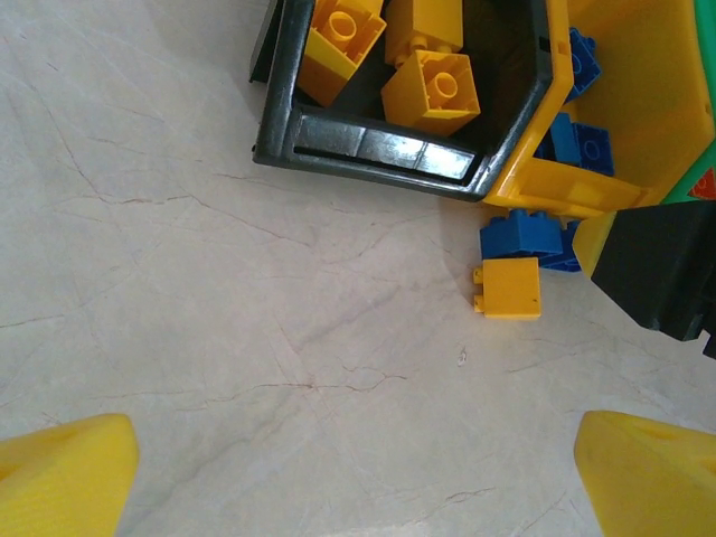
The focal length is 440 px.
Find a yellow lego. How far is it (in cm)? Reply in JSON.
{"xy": [509, 286], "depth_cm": 23.6}
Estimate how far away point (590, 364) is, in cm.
28.2
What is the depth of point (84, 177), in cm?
18.2
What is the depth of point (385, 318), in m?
0.228
